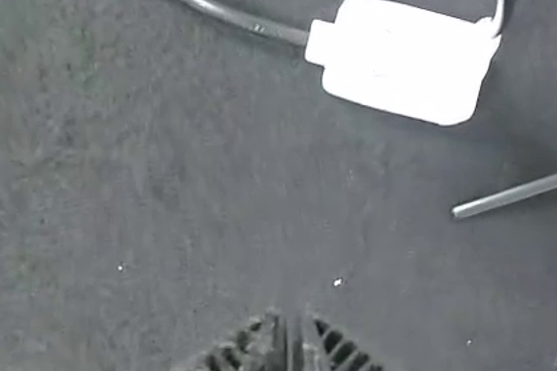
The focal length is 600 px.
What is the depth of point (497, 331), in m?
0.217
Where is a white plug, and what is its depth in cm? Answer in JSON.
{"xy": [399, 59], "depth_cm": 19.8}
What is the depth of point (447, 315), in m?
0.215
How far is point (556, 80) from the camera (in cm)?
21.1
